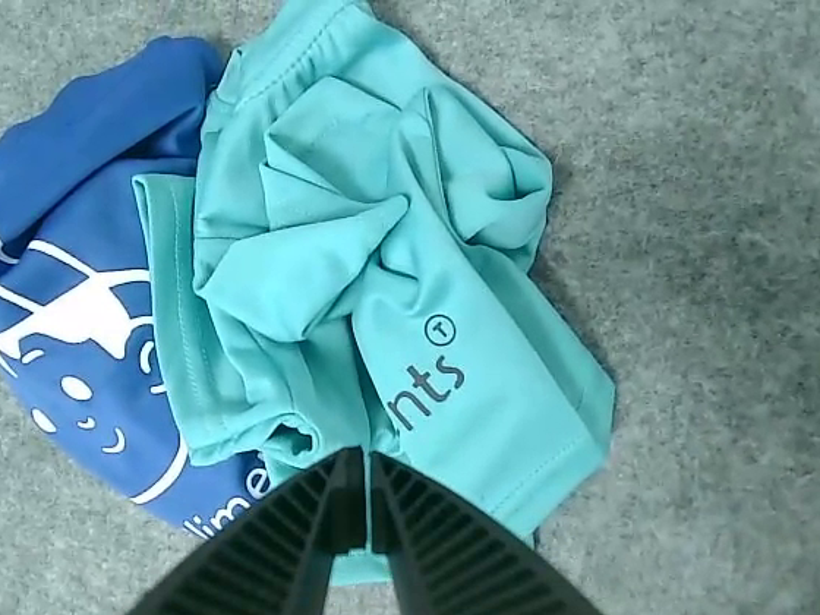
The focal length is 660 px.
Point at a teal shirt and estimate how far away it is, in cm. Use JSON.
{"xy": [349, 300], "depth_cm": 23.5}
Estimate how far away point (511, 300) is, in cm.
23.4
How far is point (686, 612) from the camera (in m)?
0.258
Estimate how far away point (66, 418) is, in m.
0.260
